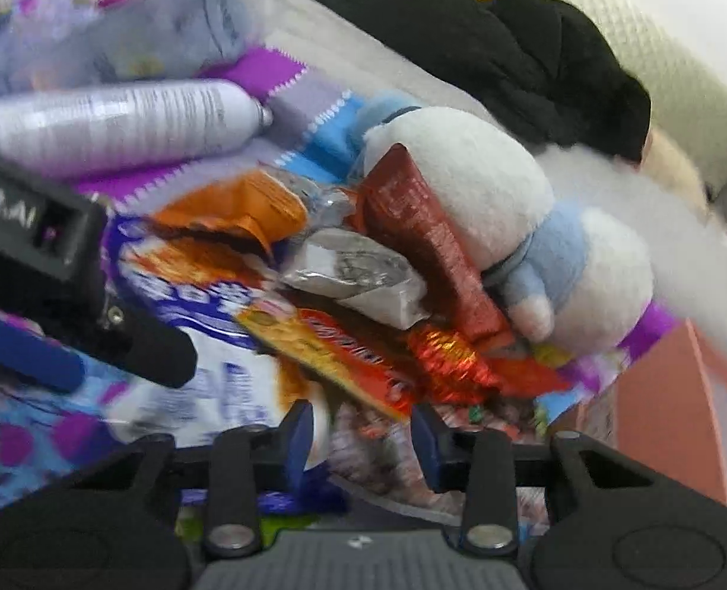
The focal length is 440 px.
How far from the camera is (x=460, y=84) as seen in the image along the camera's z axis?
1.708ft

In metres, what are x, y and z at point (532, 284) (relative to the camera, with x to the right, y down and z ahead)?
(0.106, -0.007, 0.265)

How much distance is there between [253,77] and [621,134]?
2.019 feet

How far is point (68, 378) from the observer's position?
6.03 inches

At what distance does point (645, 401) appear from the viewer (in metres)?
0.183

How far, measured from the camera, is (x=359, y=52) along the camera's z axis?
455 millimetres

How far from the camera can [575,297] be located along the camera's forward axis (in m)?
0.257

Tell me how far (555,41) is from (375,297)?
642mm

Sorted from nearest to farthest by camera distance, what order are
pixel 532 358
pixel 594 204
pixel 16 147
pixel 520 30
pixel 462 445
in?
pixel 462 445 → pixel 16 147 → pixel 532 358 → pixel 594 204 → pixel 520 30

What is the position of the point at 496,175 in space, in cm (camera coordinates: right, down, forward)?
(8.1, -7.3, 25.4)

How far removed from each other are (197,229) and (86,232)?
0.144m

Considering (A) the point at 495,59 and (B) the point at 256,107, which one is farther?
(A) the point at 495,59

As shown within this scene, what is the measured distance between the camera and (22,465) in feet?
0.403

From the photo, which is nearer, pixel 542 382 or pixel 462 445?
pixel 462 445

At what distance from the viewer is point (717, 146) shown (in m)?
1.287

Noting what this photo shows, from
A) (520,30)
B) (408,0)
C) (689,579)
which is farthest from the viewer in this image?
(520,30)

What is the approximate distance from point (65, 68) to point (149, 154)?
0.087 metres

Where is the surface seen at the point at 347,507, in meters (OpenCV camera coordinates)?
(-0.007, 0.090, 0.172)

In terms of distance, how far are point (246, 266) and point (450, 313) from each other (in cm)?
11.5

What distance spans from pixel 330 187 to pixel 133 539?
22.8cm

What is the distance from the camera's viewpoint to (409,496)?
16.0 cm

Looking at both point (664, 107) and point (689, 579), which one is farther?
point (664, 107)

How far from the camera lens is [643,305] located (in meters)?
0.262
